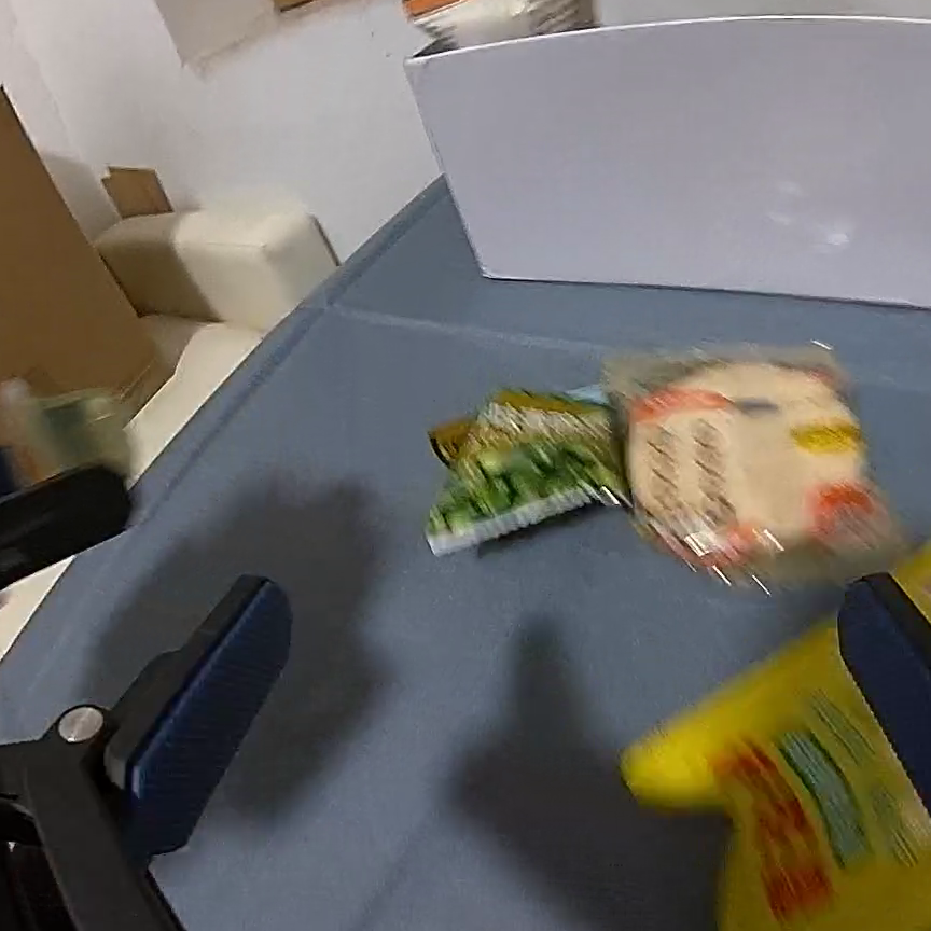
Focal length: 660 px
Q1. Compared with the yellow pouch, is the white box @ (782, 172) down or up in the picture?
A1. up

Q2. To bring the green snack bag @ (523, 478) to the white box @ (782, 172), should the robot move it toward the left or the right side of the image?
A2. right

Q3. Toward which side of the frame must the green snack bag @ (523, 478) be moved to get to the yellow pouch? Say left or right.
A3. right

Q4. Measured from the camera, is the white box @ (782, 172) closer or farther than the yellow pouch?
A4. farther

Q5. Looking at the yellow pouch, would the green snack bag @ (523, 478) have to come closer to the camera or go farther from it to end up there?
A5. closer

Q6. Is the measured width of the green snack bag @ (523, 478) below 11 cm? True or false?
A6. True.

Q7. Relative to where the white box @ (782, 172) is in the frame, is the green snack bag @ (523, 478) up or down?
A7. down

